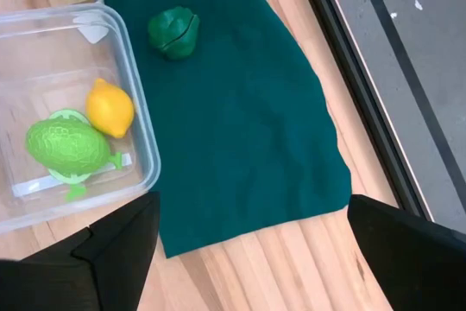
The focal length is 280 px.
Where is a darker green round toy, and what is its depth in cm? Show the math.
Pixel: (173, 25)
Endpoints: (148, 28), (196, 36)
Apparent span = sqrt((196 - 148)**2 + (36 - 28)**2) = 49 px
Actual span ~ 4.9 cm
Depth = focal length * actual span / apparent span = 280 * 4.9 / 49 = 28.0 cm
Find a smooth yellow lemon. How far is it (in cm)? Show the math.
Pixel: (110, 107)
Endpoints: (87, 97), (131, 120)
Apparent span = sqrt((131 - 87)**2 + (120 - 97)**2) = 50 px
Actual span ~ 4.4 cm
Depth = focal length * actual span / apparent span = 280 * 4.4 / 50 = 24.6 cm
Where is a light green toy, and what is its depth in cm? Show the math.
Pixel: (66, 145)
Endpoints: (48, 170), (96, 130)
Apparent span = sqrt((96 - 48)**2 + (170 - 130)**2) = 62 px
Actual span ~ 5.2 cm
Depth = focal length * actual span / apparent span = 280 * 5.2 / 62 = 23.5 cm
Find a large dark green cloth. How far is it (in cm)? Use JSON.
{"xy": [255, 174], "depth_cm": 31.8}
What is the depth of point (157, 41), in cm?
28.5
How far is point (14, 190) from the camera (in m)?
0.271
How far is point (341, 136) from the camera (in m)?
0.348
